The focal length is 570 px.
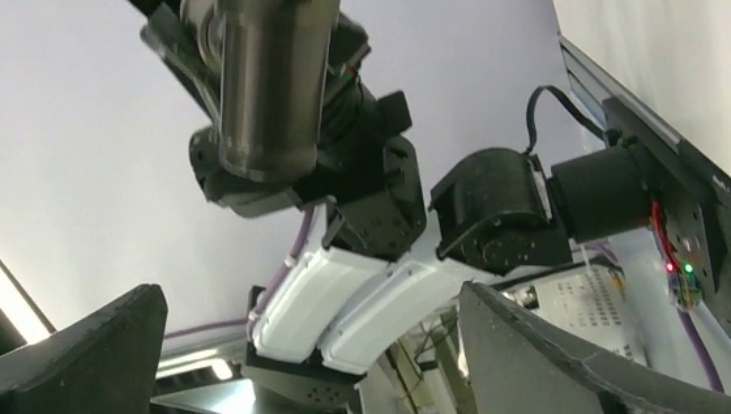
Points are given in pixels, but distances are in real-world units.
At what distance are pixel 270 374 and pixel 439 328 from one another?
37.4 cm

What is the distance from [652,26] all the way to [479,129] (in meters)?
0.405

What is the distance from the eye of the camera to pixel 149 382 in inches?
5.09

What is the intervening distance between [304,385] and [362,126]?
12.22 inches

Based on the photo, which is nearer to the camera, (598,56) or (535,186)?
(535,186)

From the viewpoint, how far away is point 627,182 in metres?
0.399

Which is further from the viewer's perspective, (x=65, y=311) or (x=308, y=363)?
(x=65, y=311)

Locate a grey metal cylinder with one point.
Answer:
[268,58]

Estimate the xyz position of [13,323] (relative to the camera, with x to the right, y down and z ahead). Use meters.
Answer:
(-1.430, 0.470, 2.147)

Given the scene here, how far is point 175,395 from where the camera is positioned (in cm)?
79.1

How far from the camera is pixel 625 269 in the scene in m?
0.718

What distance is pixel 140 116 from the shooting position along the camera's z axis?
30.05 inches

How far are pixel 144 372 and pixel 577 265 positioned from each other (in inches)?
29.28

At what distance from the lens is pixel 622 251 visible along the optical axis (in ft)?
2.297

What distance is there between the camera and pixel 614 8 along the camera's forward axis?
0.404 meters

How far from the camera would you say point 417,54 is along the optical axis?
704mm

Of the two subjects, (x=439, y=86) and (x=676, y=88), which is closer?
(x=676, y=88)

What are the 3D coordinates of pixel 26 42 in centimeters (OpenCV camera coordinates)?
(-45.5, -22.2, 72.5)
